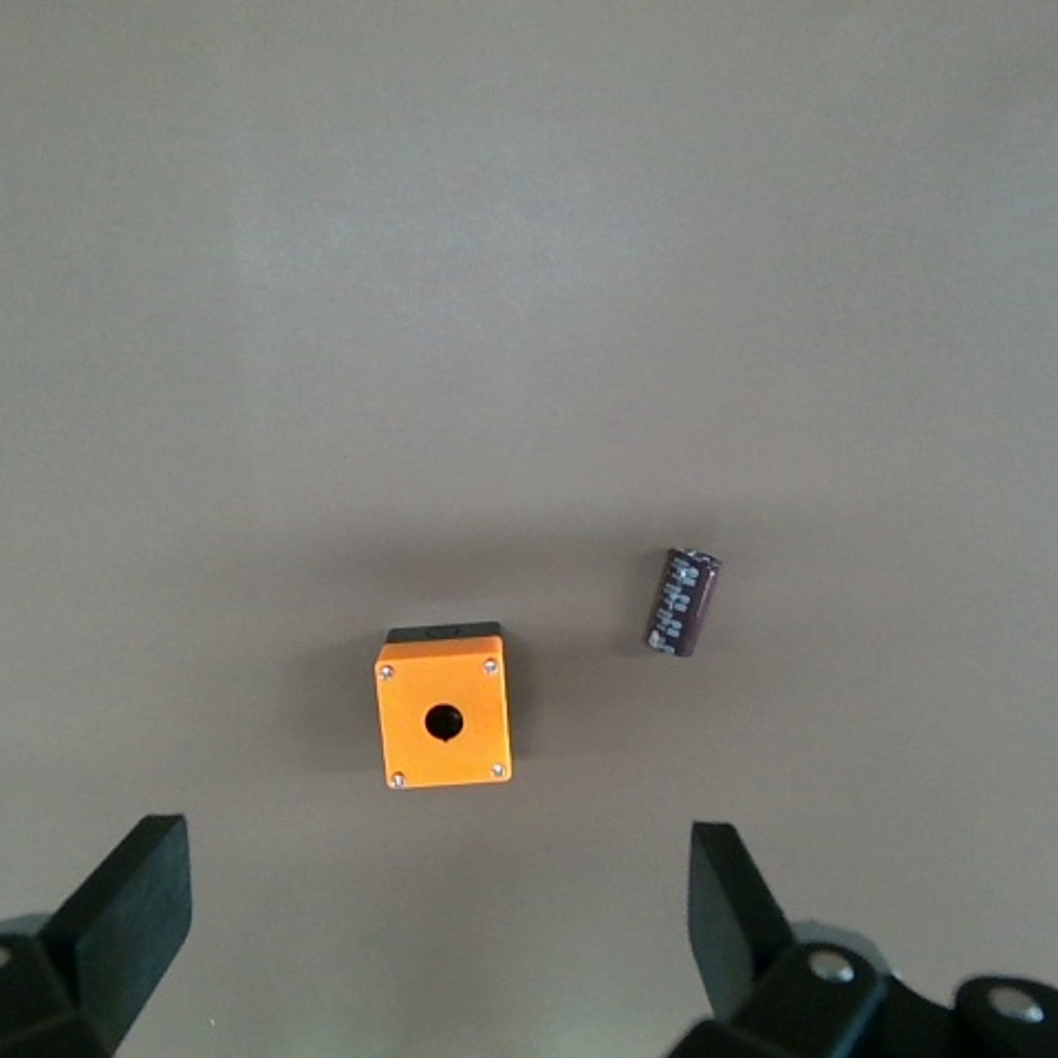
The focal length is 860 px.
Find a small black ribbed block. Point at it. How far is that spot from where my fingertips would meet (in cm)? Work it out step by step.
Where the fingertips would meet: pixel (447, 842), depth ≈ 16.4 cm
Small black ribbed block: pixel (684, 600), depth ≈ 51.0 cm
Forward = object depth - fingertip depth = 51.0 - 16.4 = 34.6 cm
Right of the fingertips ≈ 11.9 cm
Down from the fingertips ≈ -1.9 cm
Straight-line distance = √(forward² + right² + down²) = √(34.6² + 11.9² + (-1.9)²) = 36.6 cm
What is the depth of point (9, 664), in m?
0.54
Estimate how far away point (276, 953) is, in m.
0.58
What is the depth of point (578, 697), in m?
0.55
